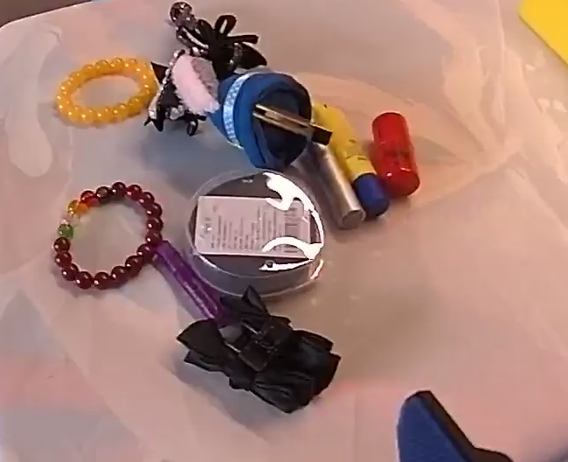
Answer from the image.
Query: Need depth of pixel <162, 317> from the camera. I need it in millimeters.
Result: 275mm
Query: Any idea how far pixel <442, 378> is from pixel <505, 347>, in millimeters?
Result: 44mm
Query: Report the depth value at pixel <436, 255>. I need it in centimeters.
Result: 30.7cm
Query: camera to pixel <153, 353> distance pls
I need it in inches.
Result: 10.3in
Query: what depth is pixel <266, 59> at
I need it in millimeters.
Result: 397mm
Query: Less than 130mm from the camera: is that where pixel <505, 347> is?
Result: nope
